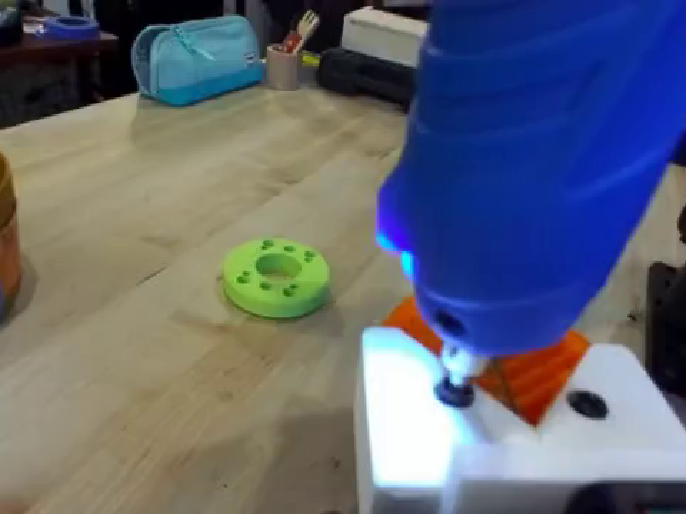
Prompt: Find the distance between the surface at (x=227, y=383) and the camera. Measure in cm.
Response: 34.9 centimeters

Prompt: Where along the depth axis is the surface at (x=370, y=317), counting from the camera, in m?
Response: 0.428 meters

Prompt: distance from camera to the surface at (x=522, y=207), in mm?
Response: 109 millimeters

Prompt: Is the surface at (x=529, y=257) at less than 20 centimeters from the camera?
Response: Yes

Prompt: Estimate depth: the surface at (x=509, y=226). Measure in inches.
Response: 4.4 inches

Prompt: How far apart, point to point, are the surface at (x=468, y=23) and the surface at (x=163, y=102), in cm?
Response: 72.1 centimeters

